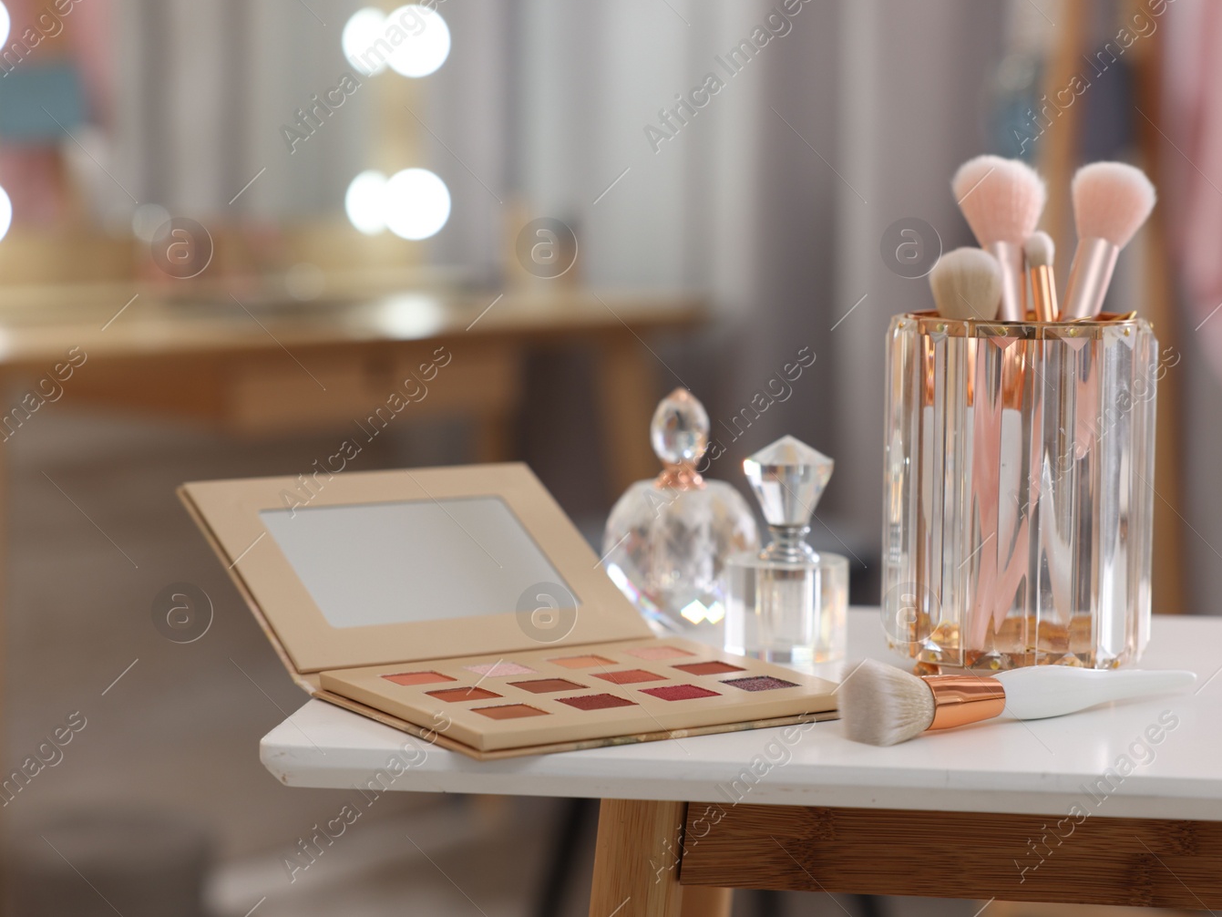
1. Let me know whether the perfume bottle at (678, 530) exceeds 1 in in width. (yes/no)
yes
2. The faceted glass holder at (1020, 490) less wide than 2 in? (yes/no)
no
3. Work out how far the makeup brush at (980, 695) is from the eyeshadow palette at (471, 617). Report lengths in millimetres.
About 192 mm, straight-line.
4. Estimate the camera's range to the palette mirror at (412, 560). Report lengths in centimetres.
Depth: 82.6 cm.
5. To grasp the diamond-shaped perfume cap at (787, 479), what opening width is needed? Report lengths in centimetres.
My estimate is 3.3 cm.
